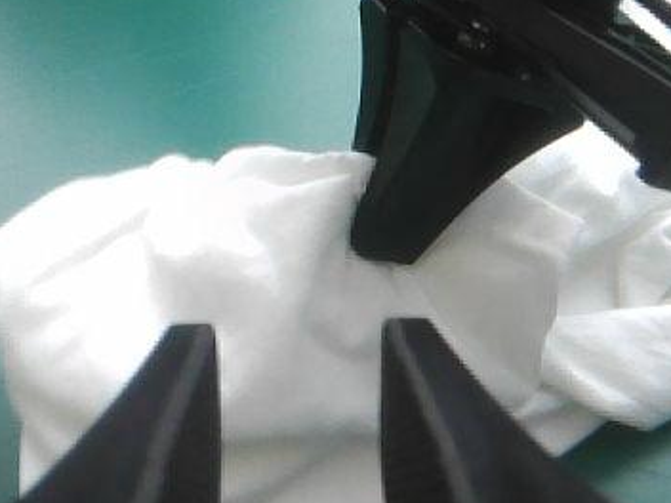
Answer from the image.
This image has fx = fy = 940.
In camera coordinates, the point at (x=0, y=410) has a depth of 337 mm.
The distance between the lens and the point at (x=273, y=395) is 263 mm.
The distance from the point at (x=650, y=422) to the point at (x=273, y=395) is 132 mm.
